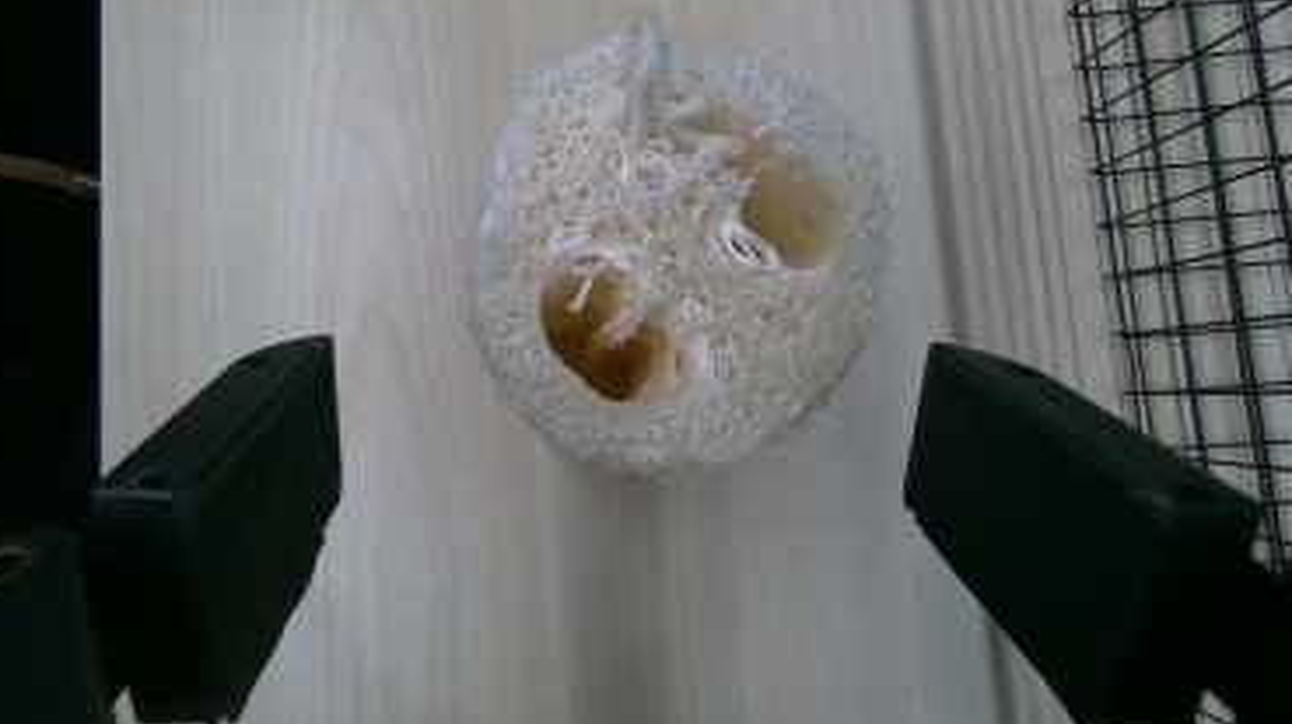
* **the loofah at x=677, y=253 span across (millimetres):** 56
